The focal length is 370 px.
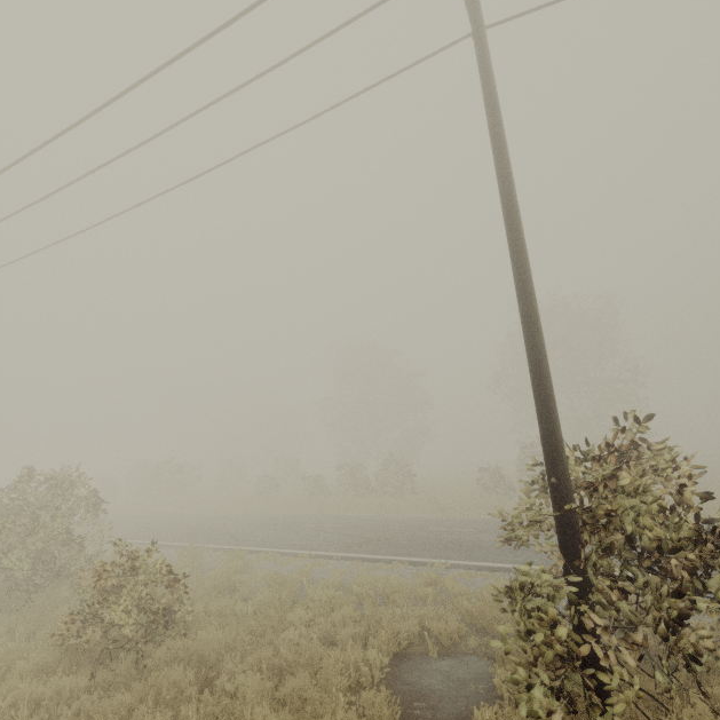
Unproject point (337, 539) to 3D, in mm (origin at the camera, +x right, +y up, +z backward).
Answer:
(-868, -6823, -13891)

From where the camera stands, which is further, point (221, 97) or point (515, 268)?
point (221, 97)

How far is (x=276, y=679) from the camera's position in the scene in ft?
20.2

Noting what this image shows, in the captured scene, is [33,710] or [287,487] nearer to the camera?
[33,710]

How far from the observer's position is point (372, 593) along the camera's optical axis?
8509mm

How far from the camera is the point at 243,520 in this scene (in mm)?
19083

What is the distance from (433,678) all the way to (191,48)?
1237 cm

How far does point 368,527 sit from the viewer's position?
15.6 metres

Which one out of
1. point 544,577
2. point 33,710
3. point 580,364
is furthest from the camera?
point 580,364

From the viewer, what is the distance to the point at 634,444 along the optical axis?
4807 mm

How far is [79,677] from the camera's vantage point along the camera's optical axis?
542 centimetres

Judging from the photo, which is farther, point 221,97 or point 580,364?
point 580,364

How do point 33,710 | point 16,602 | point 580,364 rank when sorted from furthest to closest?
point 580,364 → point 16,602 → point 33,710

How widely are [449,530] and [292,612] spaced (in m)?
7.98

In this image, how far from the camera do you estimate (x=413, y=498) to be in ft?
78.1

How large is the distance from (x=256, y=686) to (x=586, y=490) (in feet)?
17.0

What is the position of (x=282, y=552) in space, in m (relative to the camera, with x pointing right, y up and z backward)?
(-2.75, -6.81, -12.96)
